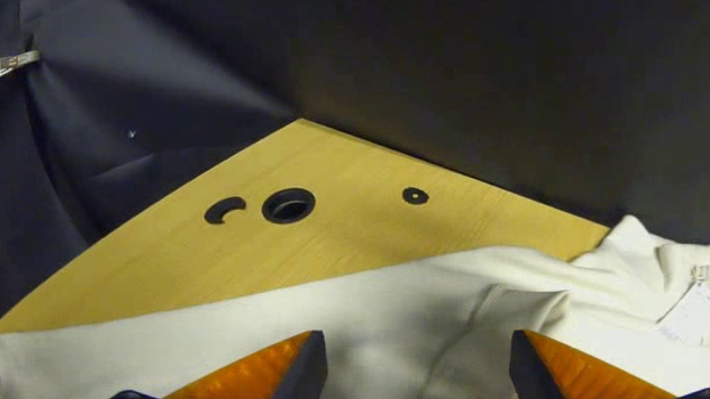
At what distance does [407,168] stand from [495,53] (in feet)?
0.61

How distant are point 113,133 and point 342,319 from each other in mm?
560

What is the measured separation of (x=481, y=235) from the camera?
0.958ft

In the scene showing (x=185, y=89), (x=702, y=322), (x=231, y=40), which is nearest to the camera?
(x=702, y=322)

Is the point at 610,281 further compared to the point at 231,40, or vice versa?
the point at 231,40

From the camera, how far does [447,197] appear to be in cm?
33.2

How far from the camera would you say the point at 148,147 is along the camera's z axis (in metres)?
0.57

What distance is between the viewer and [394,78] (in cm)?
29.2

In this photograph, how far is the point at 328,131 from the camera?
1.475 feet

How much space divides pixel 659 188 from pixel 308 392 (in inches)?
10.41

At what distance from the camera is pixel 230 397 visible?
96mm

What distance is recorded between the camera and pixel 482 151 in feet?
0.99

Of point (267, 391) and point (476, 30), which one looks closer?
point (267, 391)

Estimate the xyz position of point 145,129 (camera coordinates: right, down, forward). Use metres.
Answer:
(-0.369, -0.130, 0.550)

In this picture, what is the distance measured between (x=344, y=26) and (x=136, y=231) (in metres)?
0.32

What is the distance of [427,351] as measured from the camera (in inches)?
8.25

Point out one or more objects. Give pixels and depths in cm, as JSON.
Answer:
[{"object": "wooden counter", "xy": [317, 244], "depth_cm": 31.1}]

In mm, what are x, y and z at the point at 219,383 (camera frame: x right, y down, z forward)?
(-48, 70, 104)
